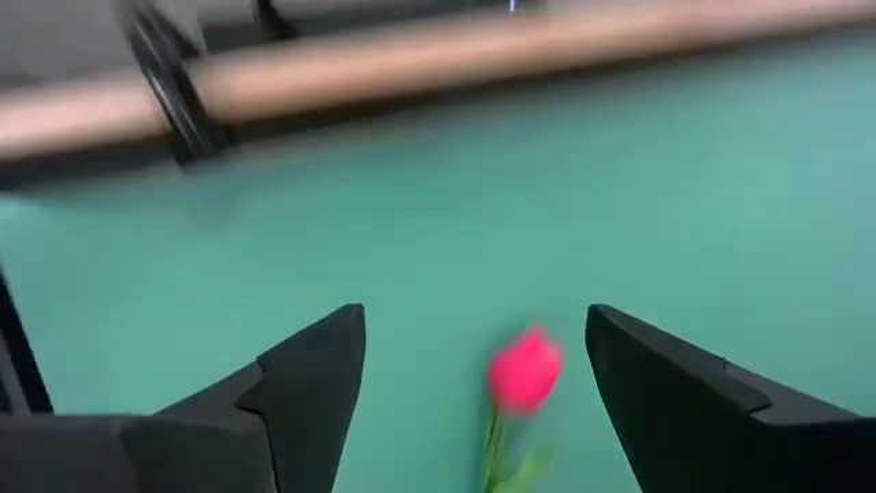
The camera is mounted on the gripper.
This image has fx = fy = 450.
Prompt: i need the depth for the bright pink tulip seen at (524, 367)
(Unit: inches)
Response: Around 10.1 in.

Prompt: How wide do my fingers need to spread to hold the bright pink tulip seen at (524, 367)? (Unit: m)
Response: Around 0.049 m.

